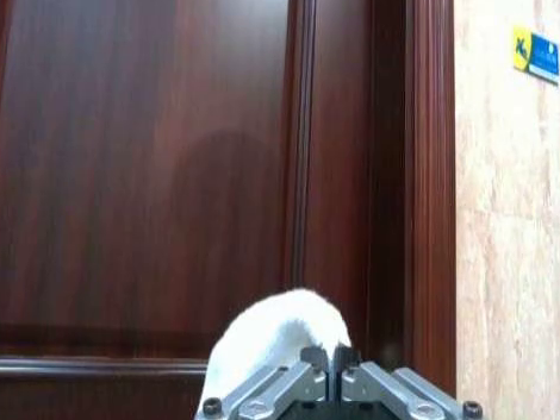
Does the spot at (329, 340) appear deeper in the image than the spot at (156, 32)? No
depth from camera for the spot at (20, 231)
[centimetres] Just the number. 48.3
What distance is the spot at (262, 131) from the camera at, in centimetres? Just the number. 60.3
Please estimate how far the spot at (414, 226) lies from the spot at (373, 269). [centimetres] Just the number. 9.5
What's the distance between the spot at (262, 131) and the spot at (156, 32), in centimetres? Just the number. 18.0
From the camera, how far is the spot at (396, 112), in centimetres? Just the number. 61.0
